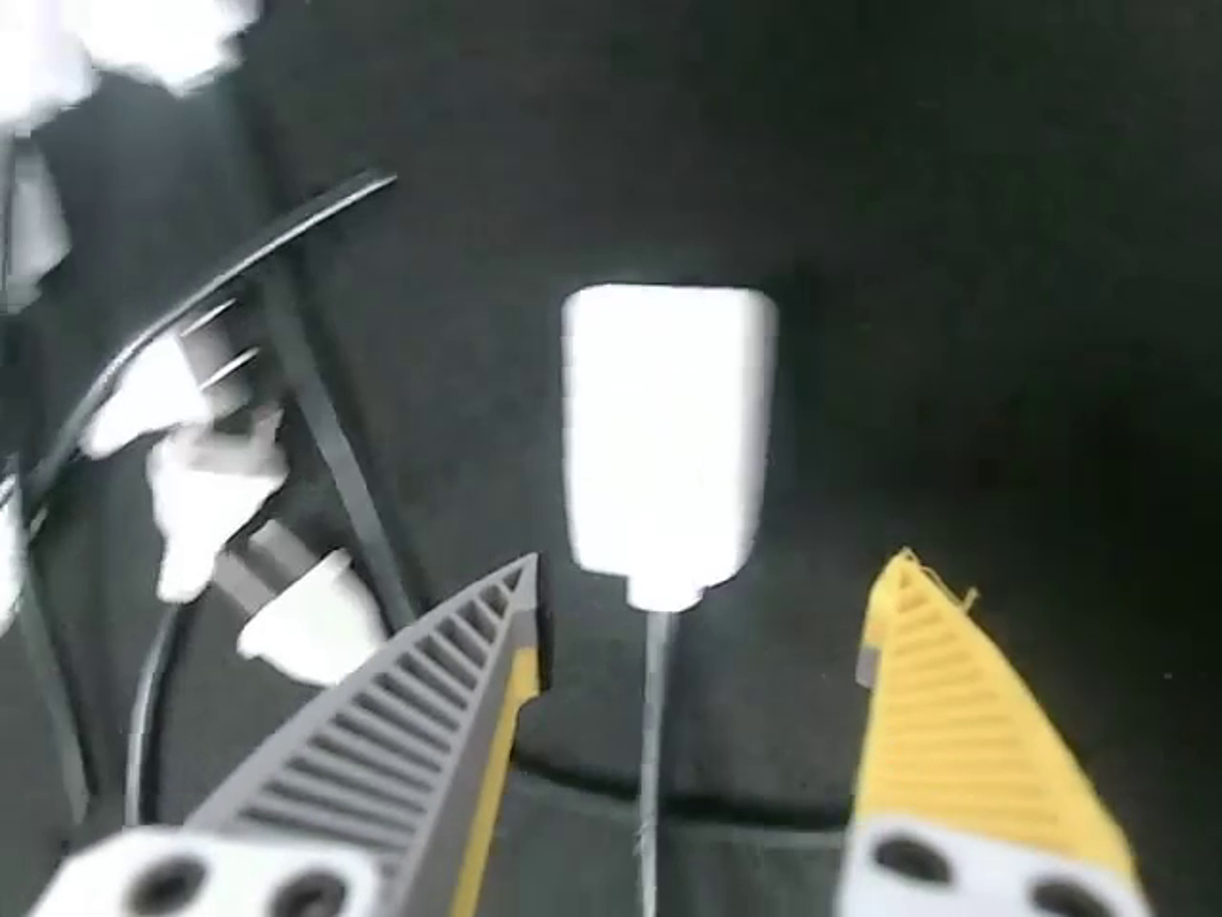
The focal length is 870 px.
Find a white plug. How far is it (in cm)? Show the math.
Location: (669, 363)
Edges: (669, 287), (669, 610)
Apparent size = 610 - 287 = 323 px
Physical size ≈ 5.8 cm
Depth = focal length * physical size / apparent size = 870 * 5.8 / 323 = 15.6 cm
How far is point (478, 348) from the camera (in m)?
0.182
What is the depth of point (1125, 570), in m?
0.142
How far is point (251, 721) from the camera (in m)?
0.214
